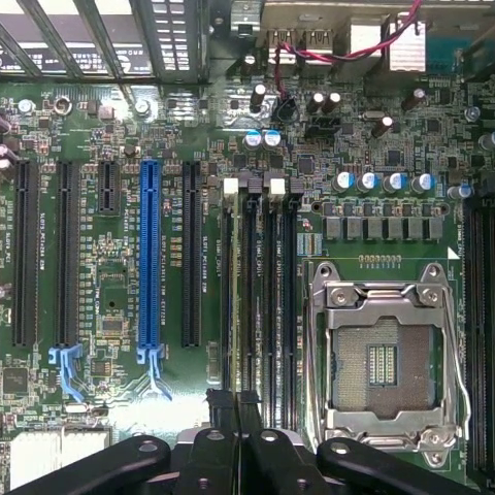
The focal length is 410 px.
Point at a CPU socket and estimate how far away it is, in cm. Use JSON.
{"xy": [385, 361], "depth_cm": 20.3}
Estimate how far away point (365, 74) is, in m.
0.201
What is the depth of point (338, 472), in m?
0.091
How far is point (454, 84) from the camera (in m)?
0.213
